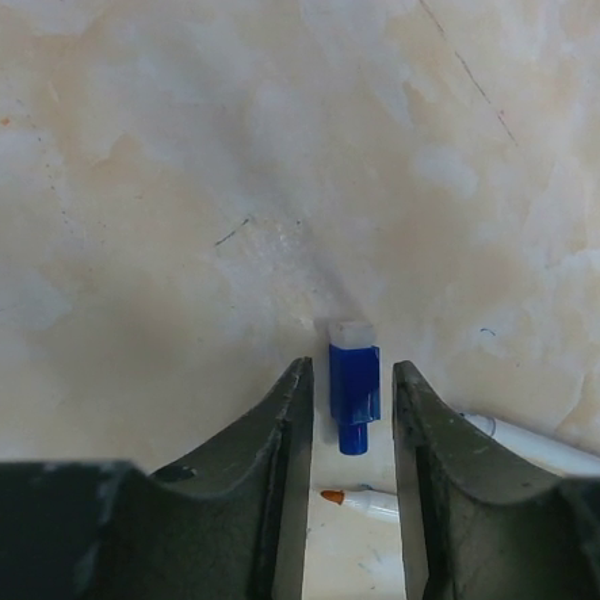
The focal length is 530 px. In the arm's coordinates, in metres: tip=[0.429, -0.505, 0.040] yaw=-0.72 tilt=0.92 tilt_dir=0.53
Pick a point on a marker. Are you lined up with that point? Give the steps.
Marker: at (355, 374)
Spot straight below the gripper: (348, 372)
Gap right in the picture ≈ 0.003 m
Gap up in the picture ≈ 0.000 m
Picture right, in the arm's axes = (cos(yaw), sin(yaw)) = (cos(-0.72), sin(-0.72)) = (0.752, -0.659)
Picture up, in the arm's axes = (-sin(yaw), cos(yaw)) = (0.659, 0.752)
Move = gap right × picture right + gap up × picture up = 0.003 × (0.752, -0.659) + 0.000 × (0.659, 0.752) = (0.002, -0.002) m
Goal = tip + move = (0.429, -0.505) + (0.002, -0.002) = (0.431, -0.507) m
Distance to move = √(0.002² + (-0.002)²) = 0.003 m
Lined up (within 0.02 m)? 0.003 < 0.02, so yes
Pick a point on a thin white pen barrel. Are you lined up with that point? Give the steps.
Thin white pen barrel: at (549, 454)
Spot straight below the gripper: (348, 372)
Gap right in the picture ≈ 0.083 m
Gap up in the picture ≈ -0.036 m
Picture right, in the arm's axes = (cos(yaw), sin(yaw)) = (cos(-0.72), sin(-0.72)) = (0.752, -0.659)
Picture up, in the arm's axes = (-sin(yaw), cos(yaw)) = (0.659, 0.752)
Move = gap right × picture right + gap up × picture up = 0.083 × (0.752, -0.659) + (-0.036) × (0.659, 0.752) = (0.039, -0.082) m
Goal = tip + move = (0.429, -0.505) + (0.039, -0.082) = (0.468, -0.587) m
Distance to move = √(0.039² + (-0.082)²) = 0.091 m
Lined up (within 0.02 m)? 0.091 ≥ 0.02, so no
